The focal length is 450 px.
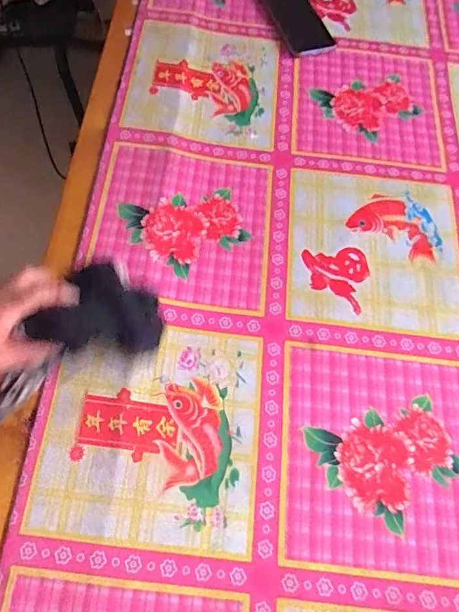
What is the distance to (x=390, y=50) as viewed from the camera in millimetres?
768

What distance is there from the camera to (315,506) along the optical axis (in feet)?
1.51

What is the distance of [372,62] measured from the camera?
0.75 metres

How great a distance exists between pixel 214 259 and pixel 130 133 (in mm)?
225

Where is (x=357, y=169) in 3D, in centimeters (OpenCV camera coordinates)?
(17.9, -19.2, 65.6)

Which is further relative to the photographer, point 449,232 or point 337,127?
point 337,127

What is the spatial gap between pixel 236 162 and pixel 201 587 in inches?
20.35

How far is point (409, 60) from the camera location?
76.6 centimetres

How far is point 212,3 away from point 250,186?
387 mm

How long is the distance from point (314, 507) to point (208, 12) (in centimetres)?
76.3

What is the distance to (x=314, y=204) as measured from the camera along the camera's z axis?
0.62 meters

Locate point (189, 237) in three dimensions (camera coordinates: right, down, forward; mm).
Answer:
(-52, -88, 576)

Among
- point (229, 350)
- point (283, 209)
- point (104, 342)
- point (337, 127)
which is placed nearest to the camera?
point (104, 342)

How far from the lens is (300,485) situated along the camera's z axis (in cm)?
46.8

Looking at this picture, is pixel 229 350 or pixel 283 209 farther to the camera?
pixel 283 209

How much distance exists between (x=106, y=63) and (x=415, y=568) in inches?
29.72

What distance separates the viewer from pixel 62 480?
0.44 m

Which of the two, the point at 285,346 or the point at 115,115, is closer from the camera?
the point at 285,346

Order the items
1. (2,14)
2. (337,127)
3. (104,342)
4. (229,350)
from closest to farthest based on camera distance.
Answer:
(104,342) < (229,350) < (337,127) < (2,14)

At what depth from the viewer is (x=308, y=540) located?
17.68 inches

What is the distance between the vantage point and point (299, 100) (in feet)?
2.31

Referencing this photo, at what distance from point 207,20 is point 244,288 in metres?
0.49

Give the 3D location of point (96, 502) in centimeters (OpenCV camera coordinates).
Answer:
(-13.1, 19.4, 43.3)
